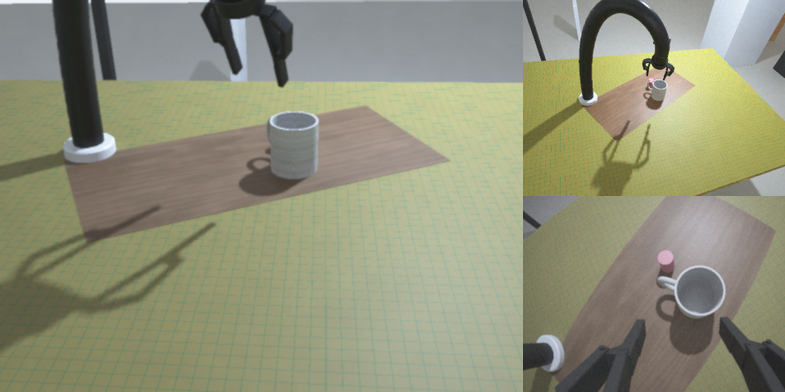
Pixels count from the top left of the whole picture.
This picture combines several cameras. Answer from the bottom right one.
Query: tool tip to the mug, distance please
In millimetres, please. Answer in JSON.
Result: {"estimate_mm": 183}
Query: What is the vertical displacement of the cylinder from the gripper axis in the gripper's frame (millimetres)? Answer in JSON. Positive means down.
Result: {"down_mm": -57}
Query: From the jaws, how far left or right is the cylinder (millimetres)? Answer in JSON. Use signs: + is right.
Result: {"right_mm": -20}
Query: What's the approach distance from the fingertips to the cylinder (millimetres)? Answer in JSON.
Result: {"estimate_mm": 161}
